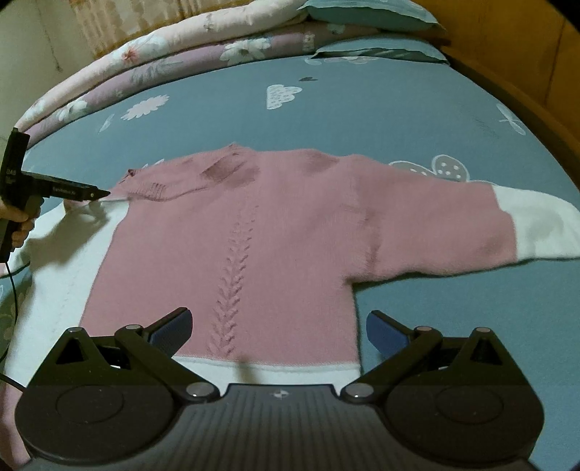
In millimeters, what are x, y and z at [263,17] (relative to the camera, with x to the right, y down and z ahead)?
(-58, -695, 587)

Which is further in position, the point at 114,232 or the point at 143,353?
the point at 114,232

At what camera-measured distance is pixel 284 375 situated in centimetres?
17.7

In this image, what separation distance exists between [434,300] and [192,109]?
560 mm

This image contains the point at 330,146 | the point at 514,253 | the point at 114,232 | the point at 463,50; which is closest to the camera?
the point at 514,253

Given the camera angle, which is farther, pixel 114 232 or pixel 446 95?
pixel 446 95

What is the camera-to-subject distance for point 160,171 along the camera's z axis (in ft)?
1.160

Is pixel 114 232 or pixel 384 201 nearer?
pixel 384 201

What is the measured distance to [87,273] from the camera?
26.3 centimetres

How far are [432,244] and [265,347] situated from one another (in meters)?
0.171

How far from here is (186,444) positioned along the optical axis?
1.50 inches

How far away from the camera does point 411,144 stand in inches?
13.00

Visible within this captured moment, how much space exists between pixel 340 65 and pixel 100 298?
71.4 centimetres

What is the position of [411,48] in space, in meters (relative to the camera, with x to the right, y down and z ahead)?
(0.390, -0.610, 0.583)

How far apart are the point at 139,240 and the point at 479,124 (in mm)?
566

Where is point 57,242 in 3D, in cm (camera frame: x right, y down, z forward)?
(-34.6, -1.0, 30.9)

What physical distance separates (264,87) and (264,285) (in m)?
0.481

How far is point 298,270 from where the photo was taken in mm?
226

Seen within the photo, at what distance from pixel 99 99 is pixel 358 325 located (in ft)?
3.708

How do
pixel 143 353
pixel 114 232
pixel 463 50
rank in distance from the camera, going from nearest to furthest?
1. pixel 143 353
2. pixel 114 232
3. pixel 463 50

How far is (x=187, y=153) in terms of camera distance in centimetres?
38.0

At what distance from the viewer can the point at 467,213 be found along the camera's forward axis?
237mm

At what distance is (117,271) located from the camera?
0.258 metres
